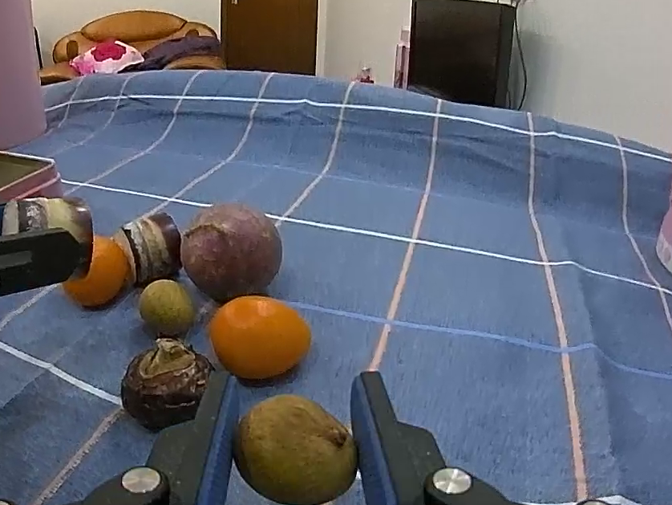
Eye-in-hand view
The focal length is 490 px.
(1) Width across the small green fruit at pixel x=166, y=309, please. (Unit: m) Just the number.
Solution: 0.028
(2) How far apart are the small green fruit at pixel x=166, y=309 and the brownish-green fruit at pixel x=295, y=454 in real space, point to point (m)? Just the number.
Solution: 0.134
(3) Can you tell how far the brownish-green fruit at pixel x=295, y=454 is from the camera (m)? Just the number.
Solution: 0.099
